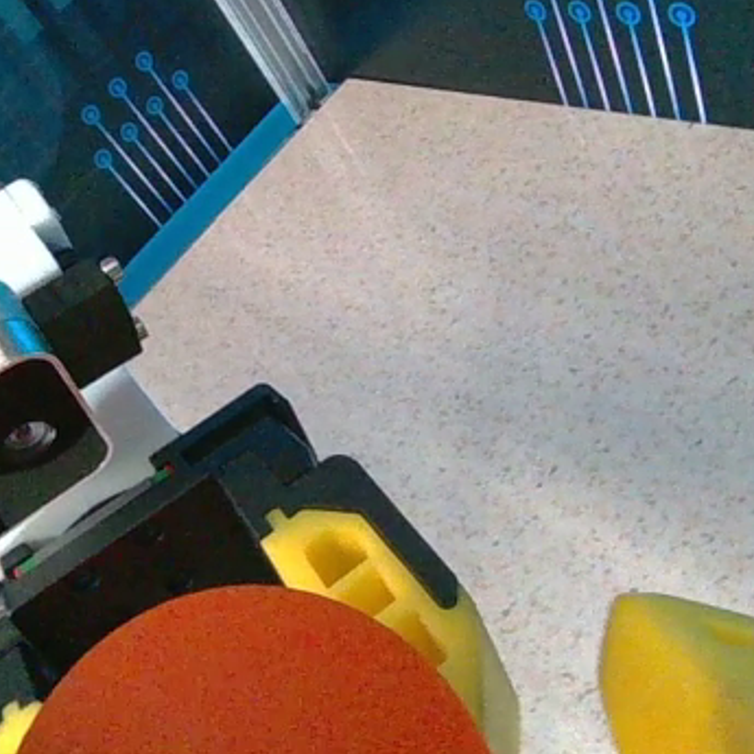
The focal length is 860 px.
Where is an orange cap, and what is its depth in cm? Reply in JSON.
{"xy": [245, 711], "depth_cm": 8.2}
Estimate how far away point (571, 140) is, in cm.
63.0
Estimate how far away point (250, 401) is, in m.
0.200
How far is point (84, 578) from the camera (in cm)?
17.6
